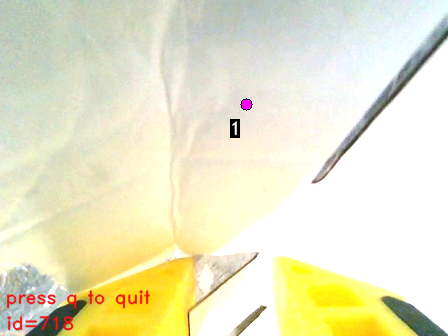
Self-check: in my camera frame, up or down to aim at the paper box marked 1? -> up
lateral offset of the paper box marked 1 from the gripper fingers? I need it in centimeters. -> right: 0.5
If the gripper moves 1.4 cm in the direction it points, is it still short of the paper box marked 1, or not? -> yep
